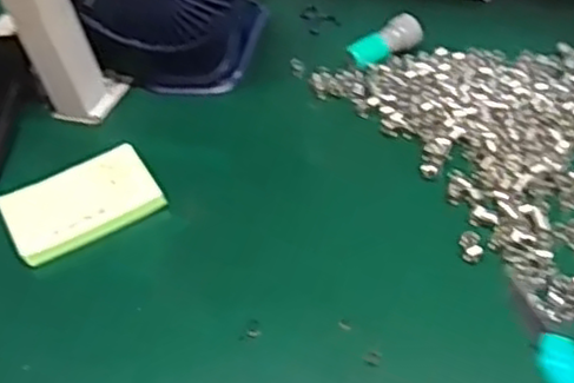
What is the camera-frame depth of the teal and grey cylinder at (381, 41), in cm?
61.0
